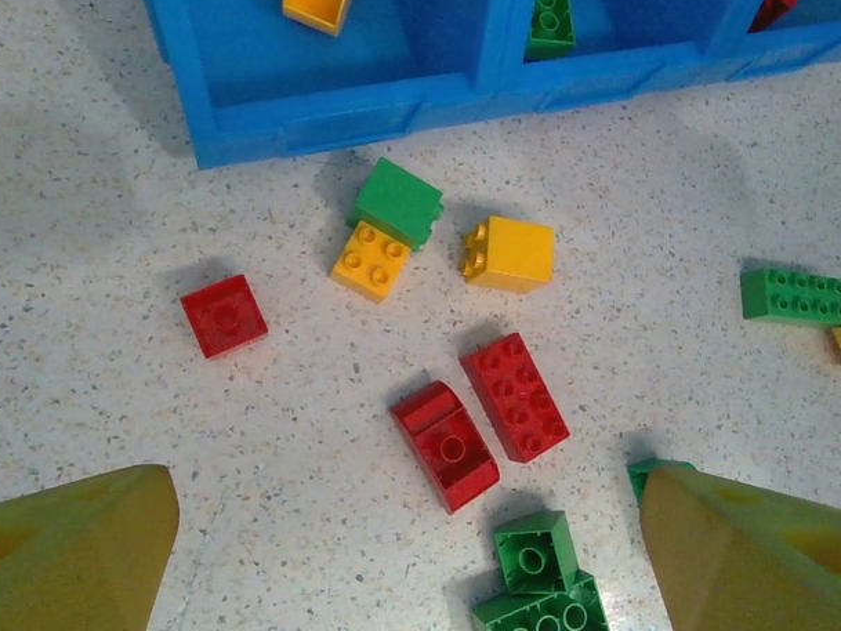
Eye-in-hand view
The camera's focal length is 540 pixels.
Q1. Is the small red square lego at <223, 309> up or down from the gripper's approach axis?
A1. down

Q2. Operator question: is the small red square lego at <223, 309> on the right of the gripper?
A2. no

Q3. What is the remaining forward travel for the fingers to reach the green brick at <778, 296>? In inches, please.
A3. 9.4

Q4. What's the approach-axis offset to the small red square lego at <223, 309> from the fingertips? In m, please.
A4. 0.157

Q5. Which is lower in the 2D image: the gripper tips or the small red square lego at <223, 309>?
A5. the gripper tips

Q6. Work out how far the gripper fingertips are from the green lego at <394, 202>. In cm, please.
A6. 20.4

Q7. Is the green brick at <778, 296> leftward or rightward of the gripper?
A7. right

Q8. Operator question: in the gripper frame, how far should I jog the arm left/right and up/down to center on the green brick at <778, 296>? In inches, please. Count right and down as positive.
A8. 9.3, 3.1

